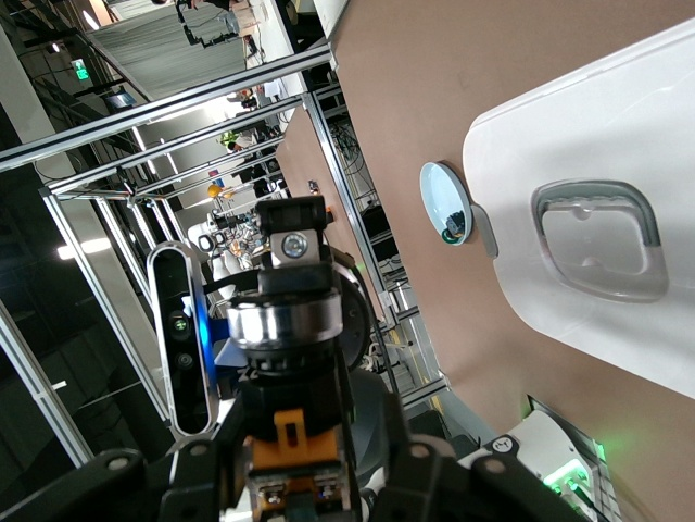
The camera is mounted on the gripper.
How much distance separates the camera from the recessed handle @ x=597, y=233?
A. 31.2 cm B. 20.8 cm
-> A
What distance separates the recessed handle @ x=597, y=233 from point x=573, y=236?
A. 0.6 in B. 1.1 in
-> B
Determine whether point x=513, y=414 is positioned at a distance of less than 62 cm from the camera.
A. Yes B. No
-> B
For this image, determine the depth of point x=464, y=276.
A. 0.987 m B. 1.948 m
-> A
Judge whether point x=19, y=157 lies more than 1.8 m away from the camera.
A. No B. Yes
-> A
